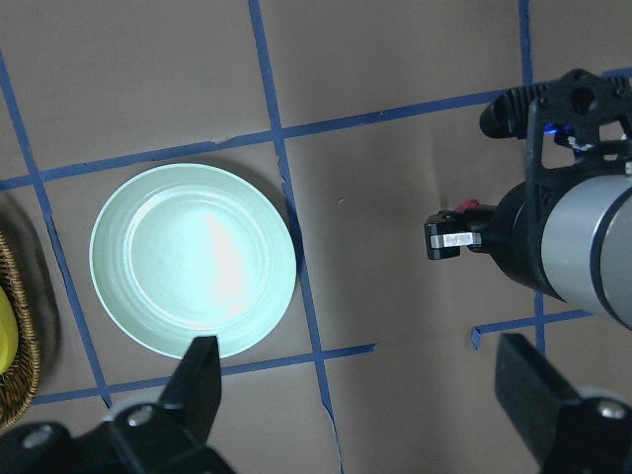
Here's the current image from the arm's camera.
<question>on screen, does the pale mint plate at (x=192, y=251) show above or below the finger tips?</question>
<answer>Above</answer>
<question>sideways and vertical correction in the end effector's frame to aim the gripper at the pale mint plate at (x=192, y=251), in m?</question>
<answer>Left by 0.149 metres, down by 0.040 metres</answer>
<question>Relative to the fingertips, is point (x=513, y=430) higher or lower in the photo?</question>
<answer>Lower</answer>
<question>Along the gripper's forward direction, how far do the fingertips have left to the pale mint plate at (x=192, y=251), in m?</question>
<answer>0.295 metres</answer>
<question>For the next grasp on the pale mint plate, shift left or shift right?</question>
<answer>Left</answer>
